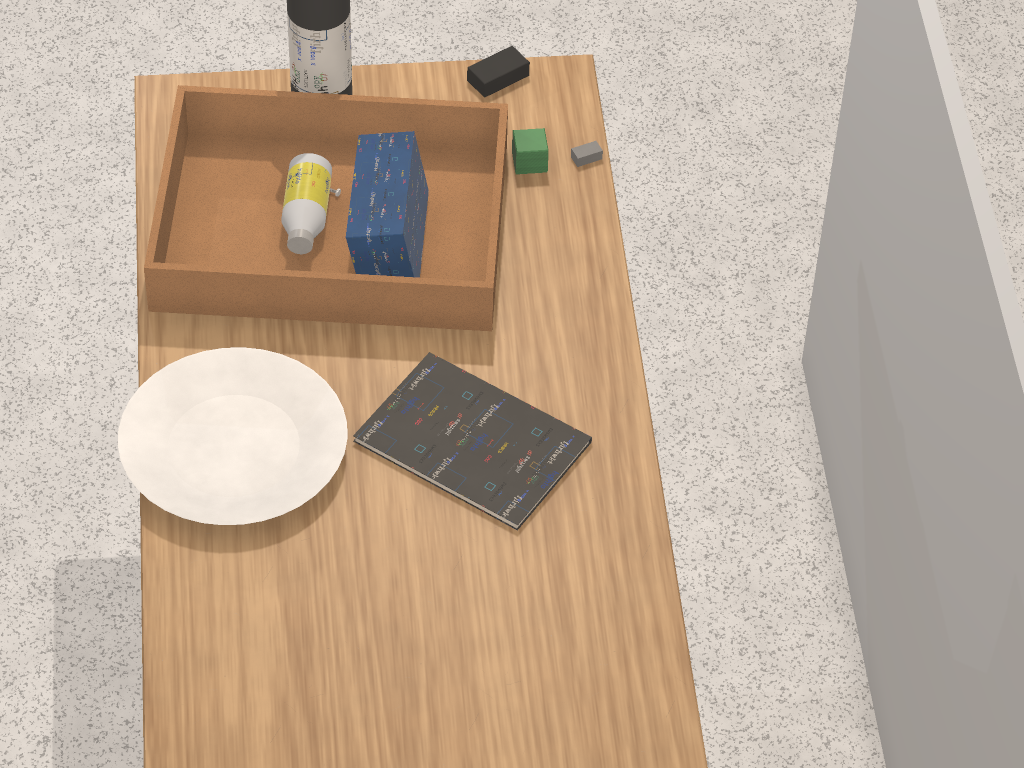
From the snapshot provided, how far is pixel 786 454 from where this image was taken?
4.069 metres

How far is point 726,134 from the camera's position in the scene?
14.685 feet

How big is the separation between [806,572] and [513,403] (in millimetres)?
809

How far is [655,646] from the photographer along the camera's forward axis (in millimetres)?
3075

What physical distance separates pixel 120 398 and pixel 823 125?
1.187 meters

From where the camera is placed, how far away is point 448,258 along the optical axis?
3424 mm

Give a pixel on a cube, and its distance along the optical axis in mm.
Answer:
(530, 151), 3492 mm

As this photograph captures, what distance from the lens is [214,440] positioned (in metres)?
3.236

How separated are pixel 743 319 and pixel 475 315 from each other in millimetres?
972

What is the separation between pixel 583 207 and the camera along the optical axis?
3.487 m

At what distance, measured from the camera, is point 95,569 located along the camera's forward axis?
3.911m

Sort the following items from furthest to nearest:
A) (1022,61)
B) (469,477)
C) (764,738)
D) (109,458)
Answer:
(1022,61), (109,458), (764,738), (469,477)

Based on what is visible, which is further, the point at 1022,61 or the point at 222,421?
the point at 1022,61

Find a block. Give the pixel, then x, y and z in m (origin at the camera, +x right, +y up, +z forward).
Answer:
(586, 153), at (0.091, 0.281, 3.525)

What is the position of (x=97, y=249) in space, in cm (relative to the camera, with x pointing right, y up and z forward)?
(-61.4, 19.9, 428.9)

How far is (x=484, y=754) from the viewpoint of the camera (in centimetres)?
298.2

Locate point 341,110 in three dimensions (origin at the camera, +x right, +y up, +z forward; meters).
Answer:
(-0.206, 0.331, 3.503)

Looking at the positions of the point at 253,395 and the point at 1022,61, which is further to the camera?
the point at 1022,61

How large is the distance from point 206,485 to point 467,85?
70.3 centimetres
